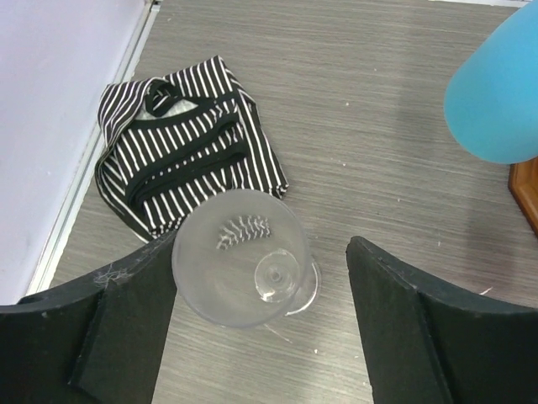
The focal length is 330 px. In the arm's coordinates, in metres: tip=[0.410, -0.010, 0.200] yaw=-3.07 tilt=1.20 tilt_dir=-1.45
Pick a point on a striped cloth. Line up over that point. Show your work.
Striped cloth: pixel (186, 140)
Going straight down, the gripper lands at: (289, 278)
Gap right in the picture ≈ -0.111 m
Gap up in the picture ≈ 0.147 m
Picture right, in the arm's axes = (cos(yaw), sin(yaw)) = (cos(-3.07), sin(-3.07)) = (-0.997, -0.072)
Picture up, in the arm's axes = (-sin(yaw), cos(yaw)) = (0.072, -0.997)
Move = gap right × picture right + gap up × picture up = -0.111 × (-0.997, -0.072) + 0.147 × (0.072, -0.997) = (0.121, -0.139) m
New position = tip + move = (0.410, -0.010) + (0.121, -0.139) = (0.531, -0.149) m
Length of the move = √(0.121² + (-0.139)²) = 0.184 m
Lined up before moving (within 0.02 m)? 0.184 ≥ 0.02, so no
